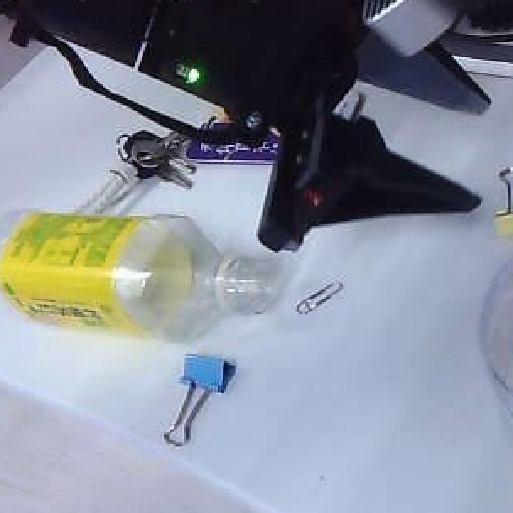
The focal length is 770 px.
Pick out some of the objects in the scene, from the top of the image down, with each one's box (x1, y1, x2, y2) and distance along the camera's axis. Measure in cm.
- white cable: [76, 164, 140, 214]; 51.3 cm
- paper clip: [295, 280, 343, 314]; 41.1 cm
- paper clip: [164, 354, 236, 447]; 39.5 cm

